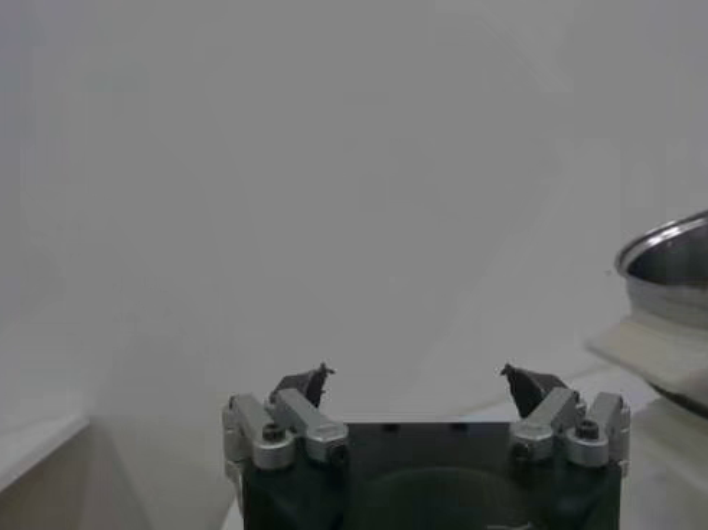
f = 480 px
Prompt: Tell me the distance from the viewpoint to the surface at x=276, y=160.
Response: About 60.5 cm.

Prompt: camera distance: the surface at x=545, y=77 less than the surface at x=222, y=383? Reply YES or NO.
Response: YES.

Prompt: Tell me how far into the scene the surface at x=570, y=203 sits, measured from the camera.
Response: About 59.2 cm.

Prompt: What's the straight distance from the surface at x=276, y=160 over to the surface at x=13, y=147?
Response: About 32.5 cm.

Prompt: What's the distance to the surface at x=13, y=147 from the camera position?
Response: About 62.0 cm.

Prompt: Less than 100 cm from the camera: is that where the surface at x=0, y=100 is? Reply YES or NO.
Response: YES.

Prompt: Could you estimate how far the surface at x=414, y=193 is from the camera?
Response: About 60.2 cm.

